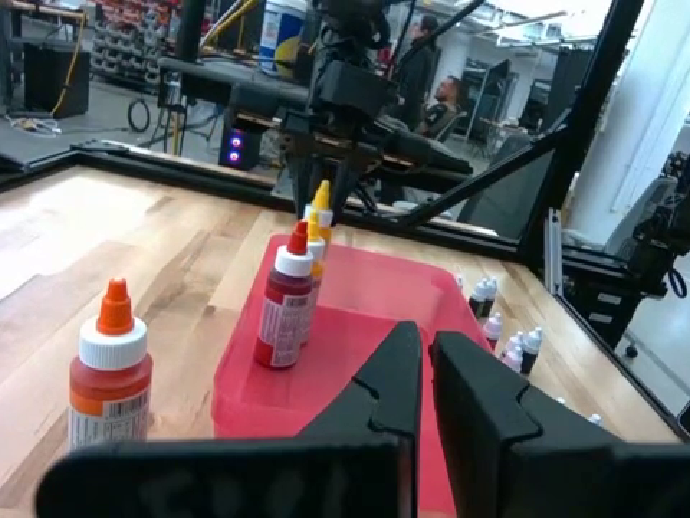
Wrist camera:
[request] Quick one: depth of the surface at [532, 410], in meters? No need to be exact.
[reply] 0.06 meters
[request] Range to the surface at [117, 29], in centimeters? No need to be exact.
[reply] 402 centimeters
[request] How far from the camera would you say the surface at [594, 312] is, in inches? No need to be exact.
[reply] 35 inches
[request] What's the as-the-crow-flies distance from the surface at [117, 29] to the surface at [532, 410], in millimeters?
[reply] 4787 millimeters
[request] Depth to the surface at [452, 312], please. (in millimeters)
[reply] 473 millimeters
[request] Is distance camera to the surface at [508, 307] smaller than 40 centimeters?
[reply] no
